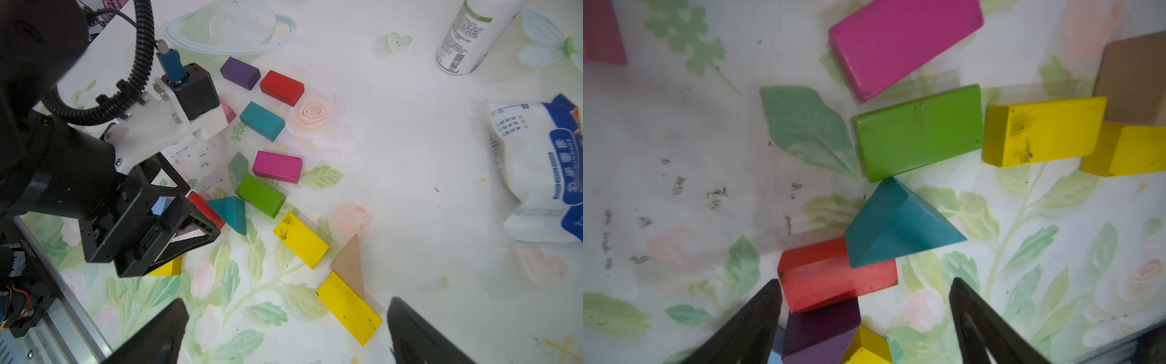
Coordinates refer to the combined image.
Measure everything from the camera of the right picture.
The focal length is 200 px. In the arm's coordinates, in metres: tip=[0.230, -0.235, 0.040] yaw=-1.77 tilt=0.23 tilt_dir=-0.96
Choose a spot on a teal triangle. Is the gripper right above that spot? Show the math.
Teal triangle: pixel (898, 223)
Going straight down, the gripper lands at: (864, 271)
Offset right in the picture ≈ 0.013 m
Offset up in the picture ≈ 0.031 m
Picture right, in the arm's axes = (cos(yaw), sin(yaw)) = (cos(-1.77), sin(-1.77)) = (-0.198, -0.980)
Picture up, in the arm's axes = (-sin(yaw), cos(yaw)) = (0.980, -0.198)
Move = offset right · picture right + offset up · picture up = 0.013 · (-0.198, -0.980) + 0.031 · (0.980, -0.198) = (0.028, -0.019) m
Goal = tip + move = (0.230, -0.235) + (0.028, -0.019) = (0.258, -0.254) m
Distance to move = √(0.028² + (-0.019)²) = 0.034 m
Lined up (within 0.02 m)? 0.034 ≥ 0.02, so no
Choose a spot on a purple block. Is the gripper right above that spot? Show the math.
Purple block: pixel (820, 330)
Going straight down, the gripper lands at: (864, 271)
Offset right in the picture ≈ -0.024 m
Offset up in the picture ≈ -0.022 m
Picture right, in the arm's axes = (cos(yaw), sin(yaw)) = (cos(-1.77), sin(-1.77)) = (-0.198, -0.980)
Picture up, in the arm's axes = (-sin(yaw), cos(yaw)) = (0.980, -0.198)
Move = offset right · picture right + offset up · picture up = -0.024 · (-0.198, -0.980) + (-0.022) · (0.980, -0.198) = (-0.017, 0.028) m
Goal = tip + move = (0.230, -0.235) + (-0.017, 0.028) = (0.213, -0.207) m
Distance to move = √((-0.017)² + 0.028²) = 0.033 m
Lined up (within 0.02 m)? 0.033 ≥ 0.02, so no
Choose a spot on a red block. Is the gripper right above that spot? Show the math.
Red block: pixel (817, 280)
Going straight down, the gripper lands at: (864, 271)
Offset right in the picture ≈ -0.024 m
Offset up in the picture ≈ -0.002 m
Picture right, in the arm's axes = (cos(yaw), sin(yaw)) = (cos(-1.77), sin(-1.77)) = (-0.198, -0.980)
Picture up, in the arm's axes = (-sin(yaw), cos(yaw)) = (0.980, -0.198)
Move = offset right · picture right + offset up · picture up = -0.024 · (-0.198, -0.980) + (-0.002) · (0.980, -0.198) = (0.003, 0.024) m
Goal = tip + move = (0.230, -0.235) + (0.003, 0.024) = (0.233, -0.211) m
Distance to move = √(0.003² + 0.024²) = 0.024 m
Lined up (within 0.02 m)? 0.024 ≥ 0.02, so no
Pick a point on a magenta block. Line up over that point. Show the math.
Magenta block: pixel (904, 44)
Going straight down, the gripper lands at: (864, 271)
Offset right in the picture ≈ 0.018 m
Offset up in the picture ≈ 0.101 m
Picture right, in the arm's axes = (cos(yaw), sin(yaw)) = (cos(-1.77), sin(-1.77)) = (-0.198, -0.980)
Picture up, in the arm's axes = (-sin(yaw), cos(yaw)) = (0.980, -0.198)
Move = offset right · picture right + offset up · picture up = 0.018 · (-0.198, -0.980) + 0.101 · (0.980, -0.198) = (0.095, -0.038) m
Goal = tip + move = (0.230, -0.235) + (0.095, -0.038) = (0.325, -0.273) m
Distance to move = √(0.095² + (-0.038)²) = 0.102 m
Lined up already (within 0.02 m)? 0.102 ≥ 0.02, so no
